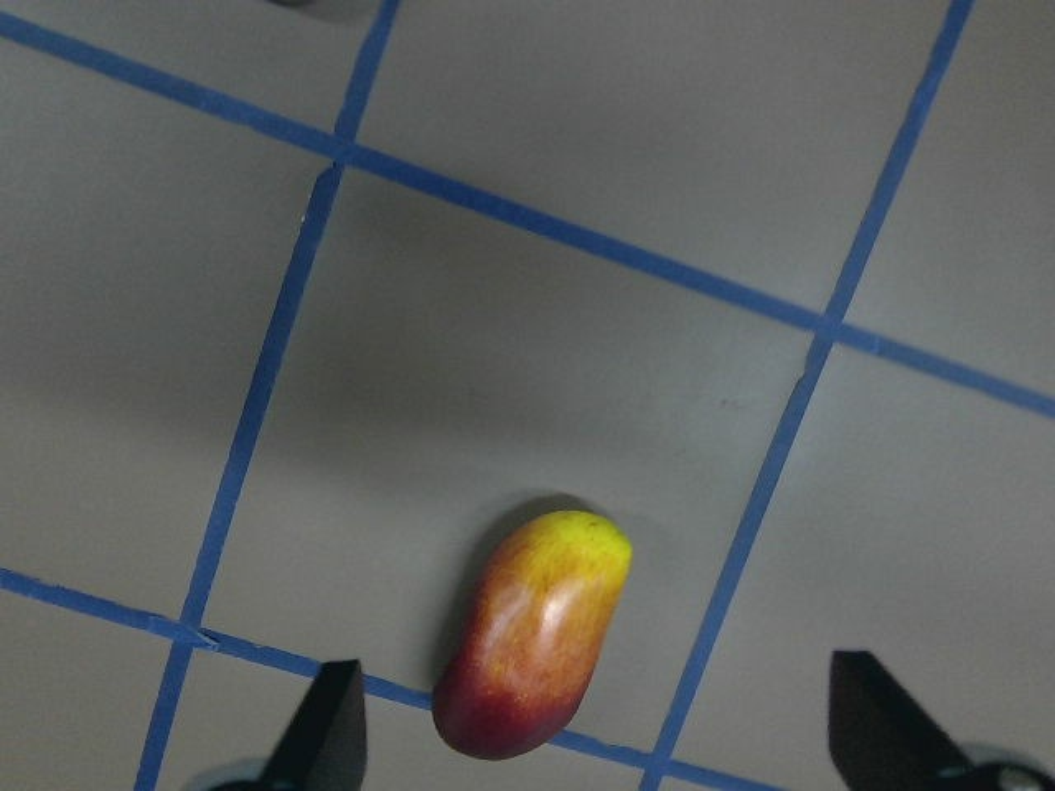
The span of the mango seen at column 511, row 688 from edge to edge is 6 cm.
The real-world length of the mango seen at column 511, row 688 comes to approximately 11 cm.
